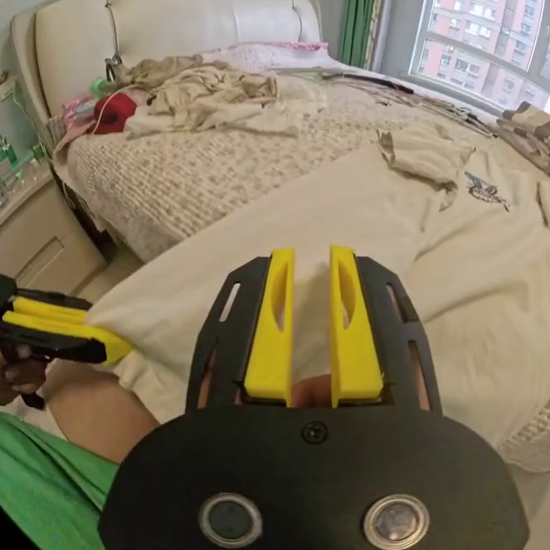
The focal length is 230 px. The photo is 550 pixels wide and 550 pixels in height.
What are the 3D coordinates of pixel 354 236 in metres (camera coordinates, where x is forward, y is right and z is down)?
(0.246, 0.089, -0.042)

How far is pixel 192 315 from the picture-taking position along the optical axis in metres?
0.19

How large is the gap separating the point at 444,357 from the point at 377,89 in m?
1.22

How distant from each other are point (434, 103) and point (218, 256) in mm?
1237

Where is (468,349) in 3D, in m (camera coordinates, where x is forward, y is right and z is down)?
(0.168, 0.182, 0.078)

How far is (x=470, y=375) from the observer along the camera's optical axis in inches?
6.42

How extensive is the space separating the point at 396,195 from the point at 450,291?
0.547 feet

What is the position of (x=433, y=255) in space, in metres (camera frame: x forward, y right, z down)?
(0.226, 0.182, -0.021)

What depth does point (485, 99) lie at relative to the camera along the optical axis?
1.23 m

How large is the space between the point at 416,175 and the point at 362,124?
25.4cm

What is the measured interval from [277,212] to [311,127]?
0.31 m

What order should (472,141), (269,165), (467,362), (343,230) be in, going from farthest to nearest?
(472,141), (269,165), (343,230), (467,362)

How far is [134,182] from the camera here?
368 millimetres

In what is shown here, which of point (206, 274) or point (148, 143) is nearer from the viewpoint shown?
point (206, 274)

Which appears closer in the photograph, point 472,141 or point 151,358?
point 151,358

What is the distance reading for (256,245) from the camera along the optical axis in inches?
9.69

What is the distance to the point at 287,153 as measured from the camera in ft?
1.22

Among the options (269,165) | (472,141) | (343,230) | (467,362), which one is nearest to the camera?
(467,362)

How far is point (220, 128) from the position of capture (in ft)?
1.33

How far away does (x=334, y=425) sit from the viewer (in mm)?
48

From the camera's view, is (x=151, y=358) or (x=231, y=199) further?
(x=231, y=199)

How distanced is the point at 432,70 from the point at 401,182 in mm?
2677

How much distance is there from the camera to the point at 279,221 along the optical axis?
26.6 centimetres
